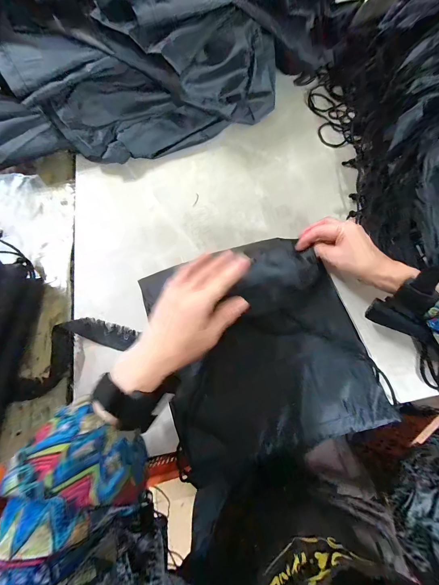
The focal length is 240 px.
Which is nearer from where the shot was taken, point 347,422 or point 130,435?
point 130,435

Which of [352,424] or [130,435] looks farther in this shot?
[352,424]

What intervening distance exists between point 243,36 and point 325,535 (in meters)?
0.740

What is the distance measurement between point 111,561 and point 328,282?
0.393 meters

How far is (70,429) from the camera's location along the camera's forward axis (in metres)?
0.207

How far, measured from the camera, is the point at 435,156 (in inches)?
14.78

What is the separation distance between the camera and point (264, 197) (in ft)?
1.419

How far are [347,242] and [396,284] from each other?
3.08 inches

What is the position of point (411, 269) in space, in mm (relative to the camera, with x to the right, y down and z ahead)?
(227, -27, 286)

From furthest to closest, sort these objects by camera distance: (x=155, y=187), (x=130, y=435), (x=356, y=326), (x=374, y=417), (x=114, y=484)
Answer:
(x=155, y=187), (x=356, y=326), (x=374, y=417), (x=130, y=435), (x=114, y=484)

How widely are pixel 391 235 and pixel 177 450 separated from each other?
0.473 meters

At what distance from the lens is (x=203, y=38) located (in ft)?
1.232

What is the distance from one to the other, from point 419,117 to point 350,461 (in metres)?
0.600

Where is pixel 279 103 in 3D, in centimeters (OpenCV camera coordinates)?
(12.7, -39.9, 50.8)

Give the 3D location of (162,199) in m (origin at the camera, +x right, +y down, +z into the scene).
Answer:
(-0.104, -0.168, 0.436)

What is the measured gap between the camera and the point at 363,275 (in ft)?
1.023

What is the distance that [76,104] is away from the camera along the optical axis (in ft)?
1.316

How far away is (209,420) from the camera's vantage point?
1.089ft

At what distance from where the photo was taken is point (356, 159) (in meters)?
0.462

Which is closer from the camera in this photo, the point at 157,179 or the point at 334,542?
the point at 334,542

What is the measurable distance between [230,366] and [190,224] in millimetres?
241

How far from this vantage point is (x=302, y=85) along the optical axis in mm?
534

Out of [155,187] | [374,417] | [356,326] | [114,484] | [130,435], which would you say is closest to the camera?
[114,484]
